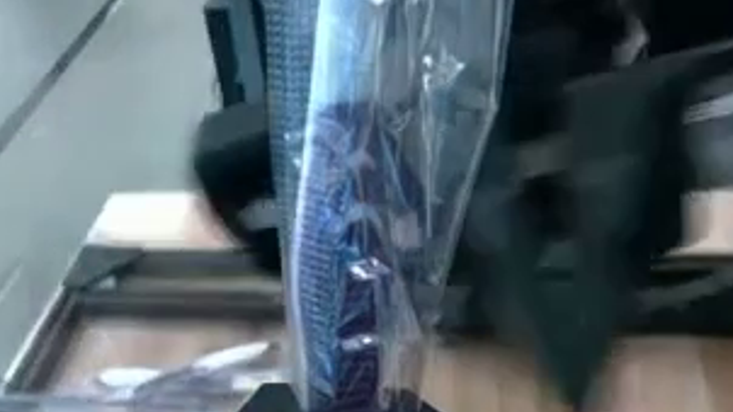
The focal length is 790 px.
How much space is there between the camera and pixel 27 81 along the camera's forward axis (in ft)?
10.135

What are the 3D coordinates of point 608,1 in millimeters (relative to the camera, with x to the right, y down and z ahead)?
(59, -51, 214)

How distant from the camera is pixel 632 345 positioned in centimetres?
59.9

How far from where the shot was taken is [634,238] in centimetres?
20.2

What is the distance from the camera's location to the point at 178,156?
2.512m

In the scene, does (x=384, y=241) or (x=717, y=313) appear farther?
(x=717, y=313)

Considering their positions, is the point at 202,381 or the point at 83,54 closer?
the point at 202,381

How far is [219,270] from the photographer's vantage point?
27.08 inches

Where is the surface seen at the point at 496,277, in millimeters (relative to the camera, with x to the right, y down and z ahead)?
(28, 16, 179)

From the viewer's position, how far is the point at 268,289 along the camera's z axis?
0.661m

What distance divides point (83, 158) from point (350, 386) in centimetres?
266.2

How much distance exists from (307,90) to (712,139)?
147 millimetres

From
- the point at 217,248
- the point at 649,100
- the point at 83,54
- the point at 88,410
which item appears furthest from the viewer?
the point at 83,54

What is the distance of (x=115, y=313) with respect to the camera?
0.656m

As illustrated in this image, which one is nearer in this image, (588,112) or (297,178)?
(297,178)

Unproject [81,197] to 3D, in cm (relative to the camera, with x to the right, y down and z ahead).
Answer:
(-89.6, -3.0, 239.9)

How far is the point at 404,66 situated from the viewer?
9.5cm

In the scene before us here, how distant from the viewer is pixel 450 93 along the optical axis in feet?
0.322

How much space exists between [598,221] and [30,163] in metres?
2.694

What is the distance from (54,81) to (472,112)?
3.258 metres

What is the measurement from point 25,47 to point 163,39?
0.641m

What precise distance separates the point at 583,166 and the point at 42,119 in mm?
2924

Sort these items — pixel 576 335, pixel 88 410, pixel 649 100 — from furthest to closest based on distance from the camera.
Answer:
pixel 88 410
pixel 649 100
pixel 576 335
